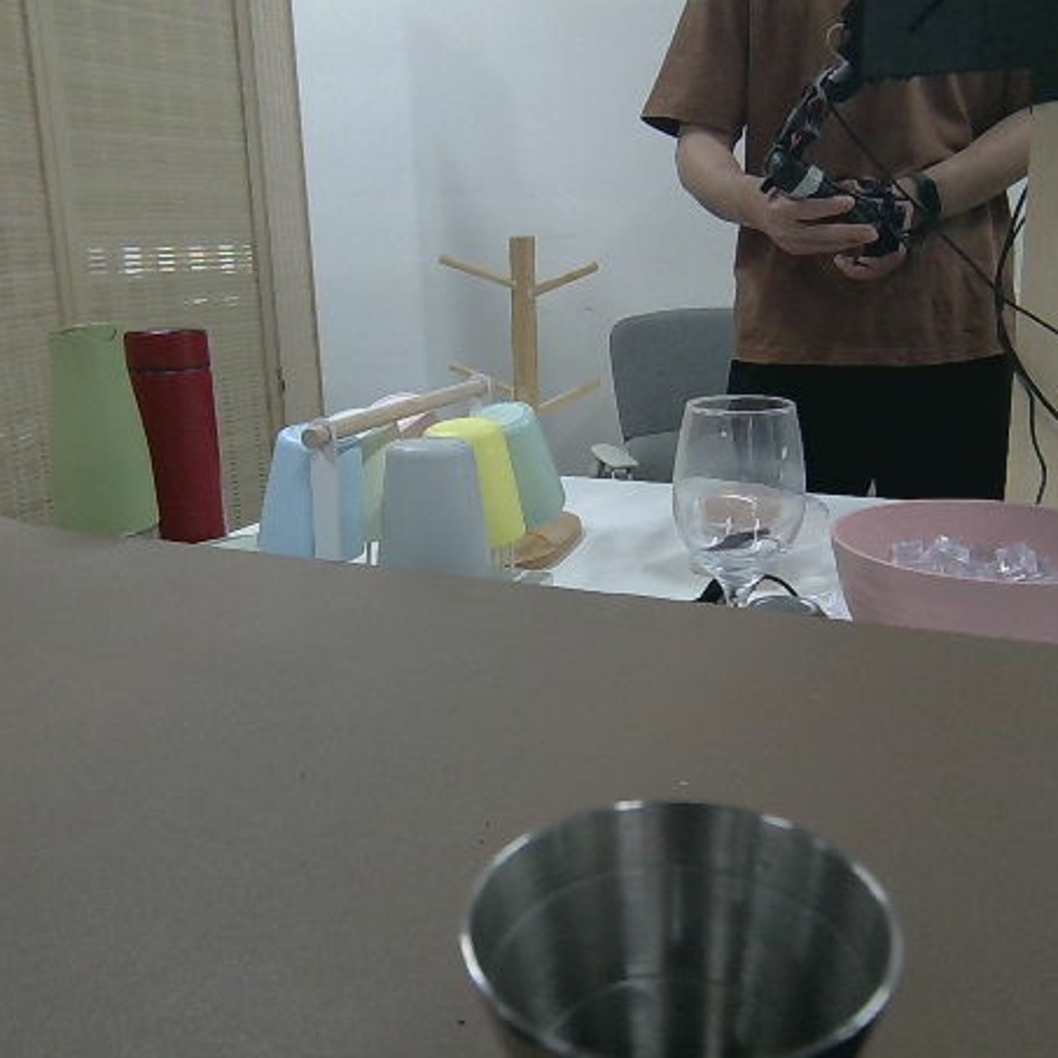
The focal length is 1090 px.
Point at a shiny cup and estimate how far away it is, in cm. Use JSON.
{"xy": [643, 928], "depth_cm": 14.1}
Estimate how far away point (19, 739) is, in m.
0.42
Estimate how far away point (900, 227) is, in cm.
126.5
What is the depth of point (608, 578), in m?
0.94
